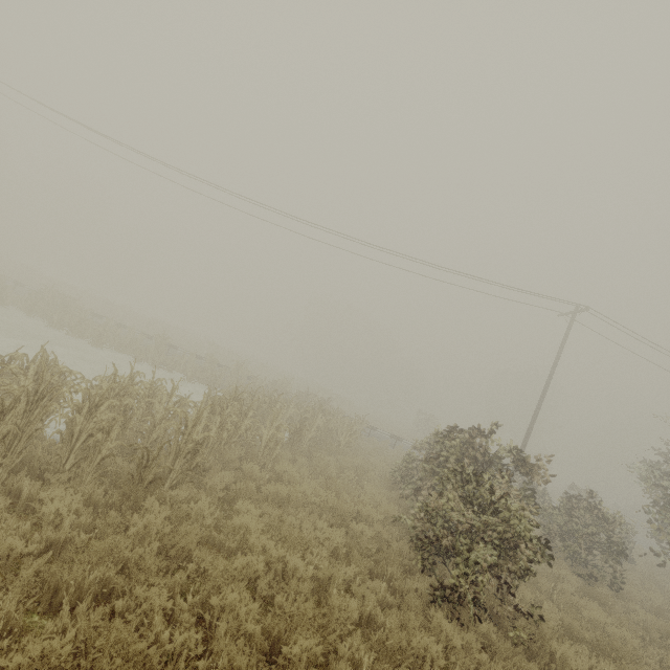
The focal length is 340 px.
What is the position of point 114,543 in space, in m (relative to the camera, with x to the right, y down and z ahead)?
(-2.69, 2.55, 4.09)

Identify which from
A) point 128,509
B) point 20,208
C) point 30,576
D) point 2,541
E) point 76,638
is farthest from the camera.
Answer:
point 20,208

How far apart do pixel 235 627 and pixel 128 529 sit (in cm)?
238

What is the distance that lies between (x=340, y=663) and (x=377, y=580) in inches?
79.4

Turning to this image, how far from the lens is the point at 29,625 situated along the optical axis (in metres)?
3.39

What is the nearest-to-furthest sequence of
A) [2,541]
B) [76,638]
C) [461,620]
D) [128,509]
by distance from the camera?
1. [76,638]
2. [2,541]
3. [128,509]
4. [461,620]

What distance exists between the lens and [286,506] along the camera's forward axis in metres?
7.85

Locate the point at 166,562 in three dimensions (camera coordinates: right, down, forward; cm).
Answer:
(-228, 310, 455)

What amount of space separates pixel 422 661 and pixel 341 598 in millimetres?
1434

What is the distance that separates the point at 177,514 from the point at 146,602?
7.03 feet

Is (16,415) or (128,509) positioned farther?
(128,509)

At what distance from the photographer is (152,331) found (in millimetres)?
34562

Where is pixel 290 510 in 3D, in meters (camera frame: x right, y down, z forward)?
(-1.02, 4.03, 7.69)

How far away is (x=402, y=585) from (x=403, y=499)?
5.55 meters

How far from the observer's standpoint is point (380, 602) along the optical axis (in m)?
5.92

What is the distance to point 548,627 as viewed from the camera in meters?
6.70

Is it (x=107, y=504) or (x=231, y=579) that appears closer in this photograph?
(x=231, y=579)

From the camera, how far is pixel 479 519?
7.04 m

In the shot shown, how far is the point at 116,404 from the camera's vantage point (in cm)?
679

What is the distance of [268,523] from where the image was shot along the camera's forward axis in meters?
6.57

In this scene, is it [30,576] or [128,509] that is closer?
[30,576]
